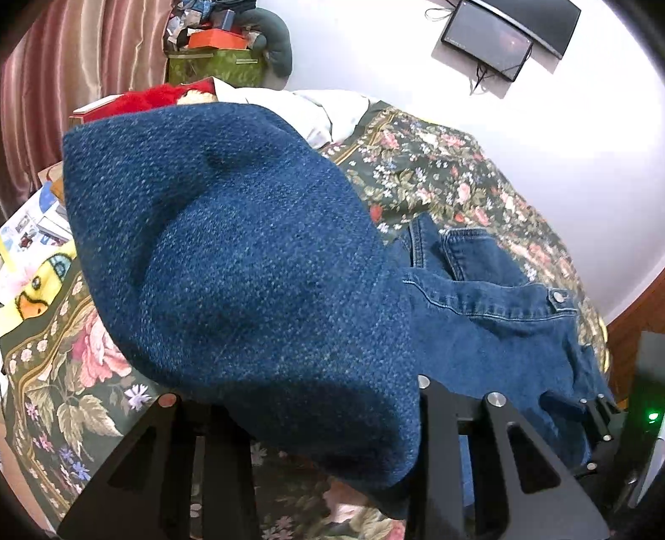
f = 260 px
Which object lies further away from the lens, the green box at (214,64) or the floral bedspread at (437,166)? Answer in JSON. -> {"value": "green box"}
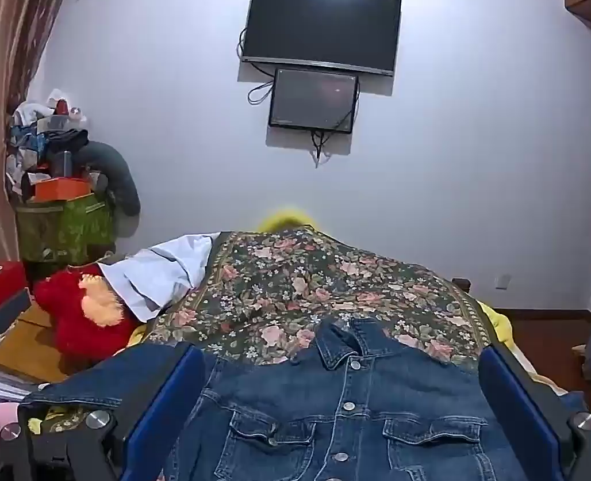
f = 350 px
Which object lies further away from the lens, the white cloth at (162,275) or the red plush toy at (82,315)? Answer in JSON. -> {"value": "white cloth"}
